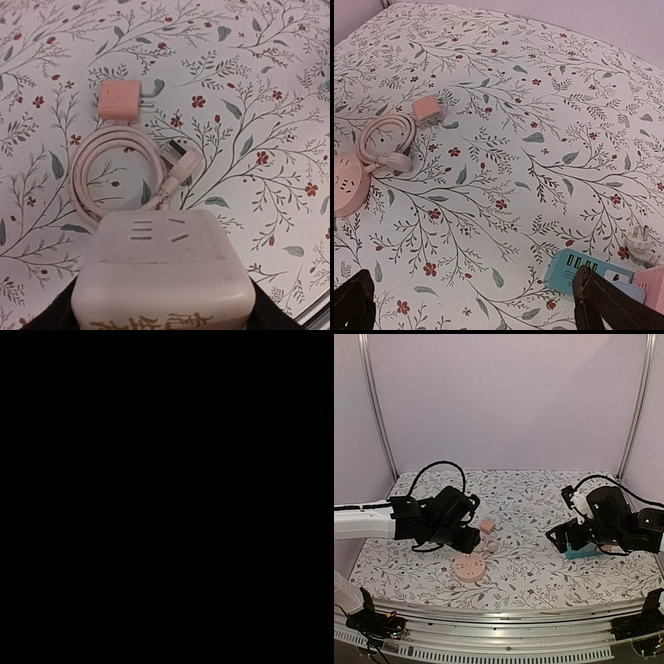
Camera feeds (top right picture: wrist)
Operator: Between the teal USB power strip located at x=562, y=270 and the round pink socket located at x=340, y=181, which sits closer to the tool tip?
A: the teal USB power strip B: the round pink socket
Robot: A
